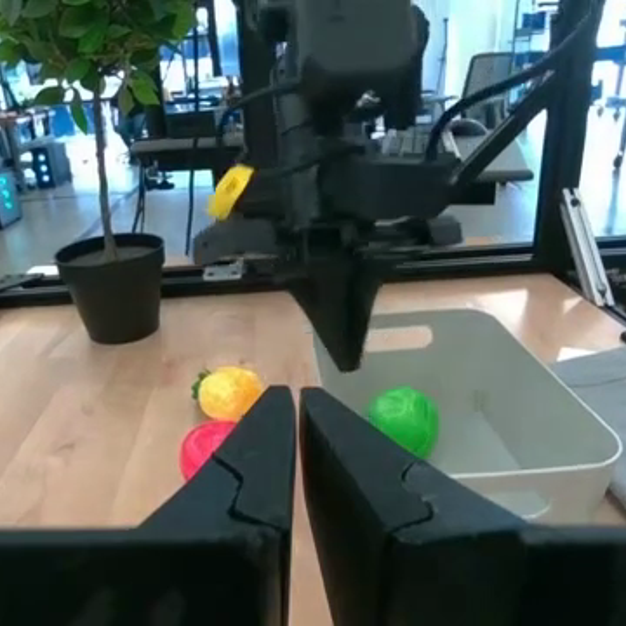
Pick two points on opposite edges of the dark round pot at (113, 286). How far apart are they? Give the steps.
Physical size ≈ 9.4 cm
Edges: (72, 296), (160, 282)
Size in the image = √((160 − 72)² + (296 − 282)²) = 89 px
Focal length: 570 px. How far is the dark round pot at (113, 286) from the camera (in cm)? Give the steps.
Distance = focal length × physical size ÷ size in the image = 570 × 9.4 ÷ 89 = 60.2 cm
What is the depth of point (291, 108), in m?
0.354
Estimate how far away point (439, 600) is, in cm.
4.9
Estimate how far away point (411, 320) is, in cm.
43.7
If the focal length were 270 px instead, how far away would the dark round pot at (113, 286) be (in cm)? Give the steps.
Distance = focal length × physical size ÷ size in the image = 270 × 9.4 ÷ 89 = 28.5 cm
